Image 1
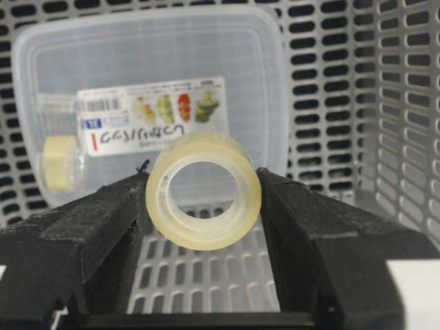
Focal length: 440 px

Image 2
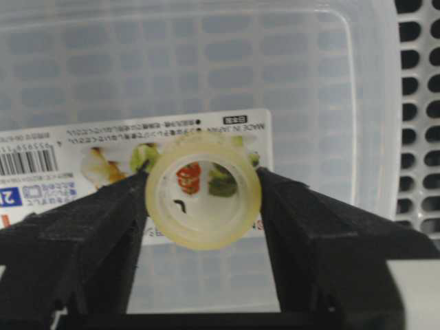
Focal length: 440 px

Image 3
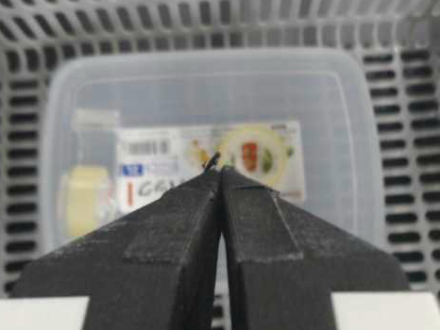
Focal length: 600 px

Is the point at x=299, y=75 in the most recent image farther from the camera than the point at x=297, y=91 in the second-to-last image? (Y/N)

Y

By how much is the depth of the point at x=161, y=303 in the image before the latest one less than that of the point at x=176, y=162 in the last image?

185 mm

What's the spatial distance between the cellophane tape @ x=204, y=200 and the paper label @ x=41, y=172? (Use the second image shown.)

64 mm

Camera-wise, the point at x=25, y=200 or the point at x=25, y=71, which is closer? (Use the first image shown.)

the point at x=25, y=71

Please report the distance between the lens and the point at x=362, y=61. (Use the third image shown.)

493 mm

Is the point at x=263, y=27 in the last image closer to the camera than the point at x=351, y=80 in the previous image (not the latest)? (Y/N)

N

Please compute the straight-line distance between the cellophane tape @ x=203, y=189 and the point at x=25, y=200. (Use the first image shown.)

200 mm

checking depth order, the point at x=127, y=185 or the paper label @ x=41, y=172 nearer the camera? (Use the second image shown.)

the point at x=127, y=185

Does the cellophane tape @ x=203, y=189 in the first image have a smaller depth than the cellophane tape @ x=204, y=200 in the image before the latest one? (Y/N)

N

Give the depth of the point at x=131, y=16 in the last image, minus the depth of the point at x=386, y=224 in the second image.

366 mm

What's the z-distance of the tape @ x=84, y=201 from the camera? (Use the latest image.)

334 mm

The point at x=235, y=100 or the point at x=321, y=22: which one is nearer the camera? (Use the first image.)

the point at x=235, y=100

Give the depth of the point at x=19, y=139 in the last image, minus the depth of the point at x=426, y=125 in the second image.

228 mm

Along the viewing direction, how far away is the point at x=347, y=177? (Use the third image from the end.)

442 mm

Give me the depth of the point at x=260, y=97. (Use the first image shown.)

343 mm

